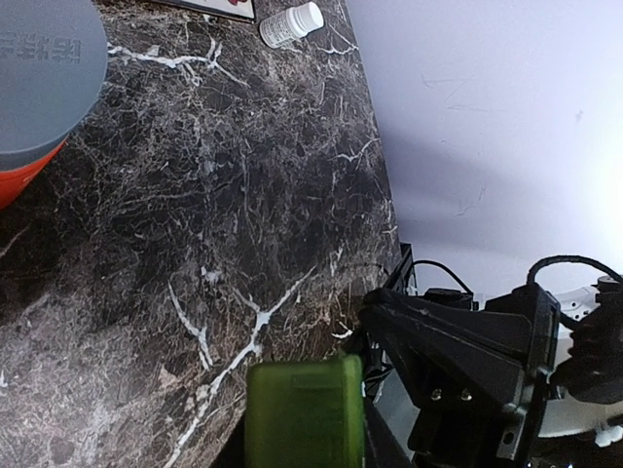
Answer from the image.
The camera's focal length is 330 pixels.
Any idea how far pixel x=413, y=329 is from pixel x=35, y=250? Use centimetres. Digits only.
18.3
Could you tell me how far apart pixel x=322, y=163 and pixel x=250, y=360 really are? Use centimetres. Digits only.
23.7
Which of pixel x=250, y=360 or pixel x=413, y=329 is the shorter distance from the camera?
pixel x=413, y=329
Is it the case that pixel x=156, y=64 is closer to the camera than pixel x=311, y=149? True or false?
True.
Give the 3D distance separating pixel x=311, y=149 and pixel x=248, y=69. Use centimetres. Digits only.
11.8
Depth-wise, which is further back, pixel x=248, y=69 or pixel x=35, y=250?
pixel x=248, y=69
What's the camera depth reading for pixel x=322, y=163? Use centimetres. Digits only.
38.9
